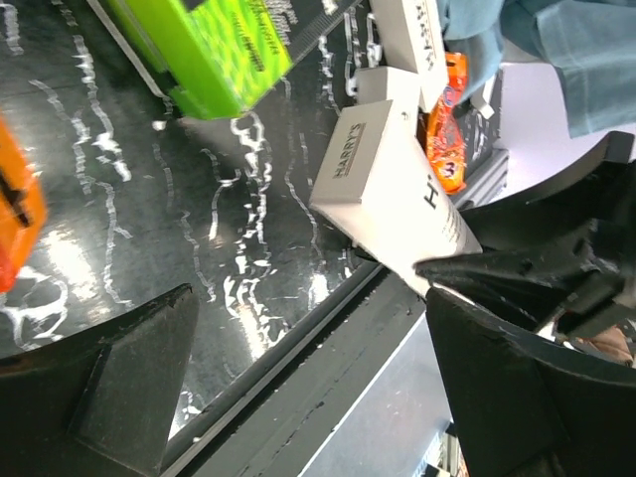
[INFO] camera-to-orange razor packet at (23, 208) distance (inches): 6.3
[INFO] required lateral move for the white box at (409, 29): right
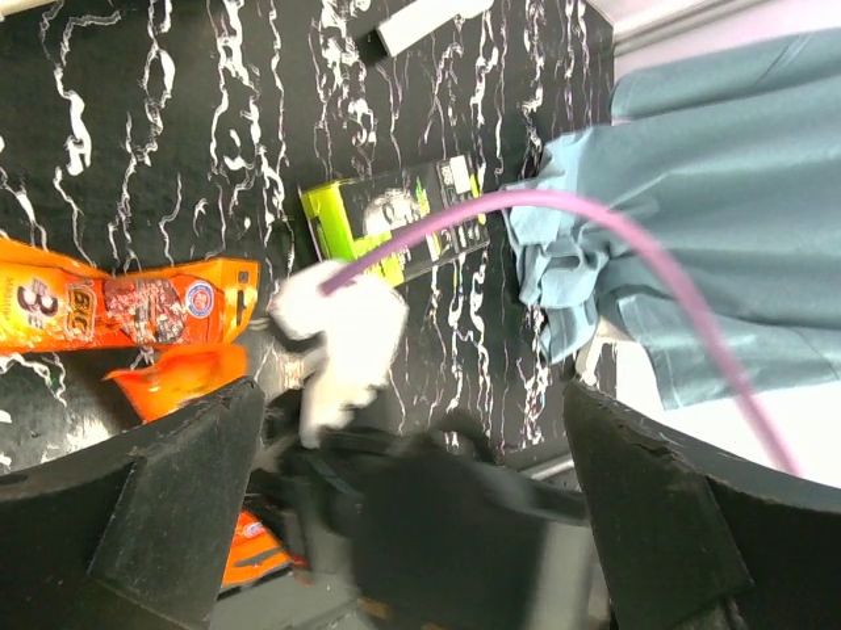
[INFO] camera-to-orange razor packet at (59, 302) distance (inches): 11.6
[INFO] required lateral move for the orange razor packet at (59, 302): left
